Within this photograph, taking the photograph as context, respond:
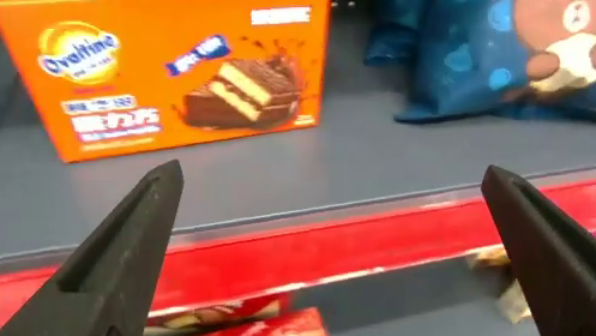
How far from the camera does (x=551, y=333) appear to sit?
0.086m

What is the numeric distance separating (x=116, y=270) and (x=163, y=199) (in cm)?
3.0

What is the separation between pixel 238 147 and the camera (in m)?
0.273

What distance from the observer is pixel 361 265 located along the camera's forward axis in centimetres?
24.3

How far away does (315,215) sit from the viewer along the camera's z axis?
22.8 cm

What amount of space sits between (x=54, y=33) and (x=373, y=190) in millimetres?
195

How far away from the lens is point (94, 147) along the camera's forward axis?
0.827ft

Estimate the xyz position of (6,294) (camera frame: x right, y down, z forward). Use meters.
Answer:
(-0.148, 0.064, 0.199)

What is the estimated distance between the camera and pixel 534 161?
26.8 centimetres

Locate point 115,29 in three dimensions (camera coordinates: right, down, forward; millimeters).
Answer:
(-97, -74, 215)

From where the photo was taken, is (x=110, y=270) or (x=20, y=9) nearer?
(x=110, y=270)

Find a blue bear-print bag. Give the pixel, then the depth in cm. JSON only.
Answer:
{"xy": [537, 43], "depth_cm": 26.2}

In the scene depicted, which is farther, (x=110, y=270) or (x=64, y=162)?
(x=64, y=162)

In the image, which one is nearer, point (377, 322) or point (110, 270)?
point (110, 270)

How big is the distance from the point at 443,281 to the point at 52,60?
632mm

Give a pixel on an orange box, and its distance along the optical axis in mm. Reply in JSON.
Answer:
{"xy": [166, 54], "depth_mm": 231}

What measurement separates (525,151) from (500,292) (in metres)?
0.468

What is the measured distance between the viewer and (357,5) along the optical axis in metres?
0.467

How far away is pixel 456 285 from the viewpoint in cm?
64.9
